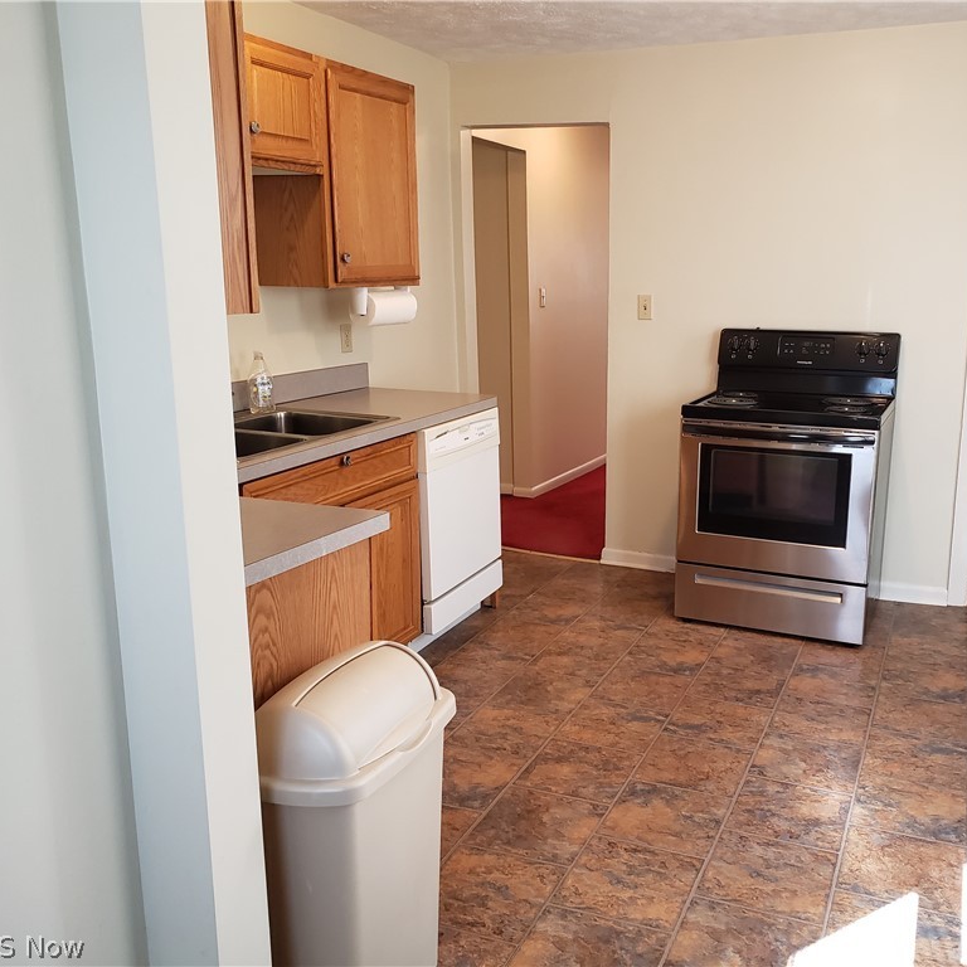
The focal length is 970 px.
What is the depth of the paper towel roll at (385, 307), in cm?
374.8
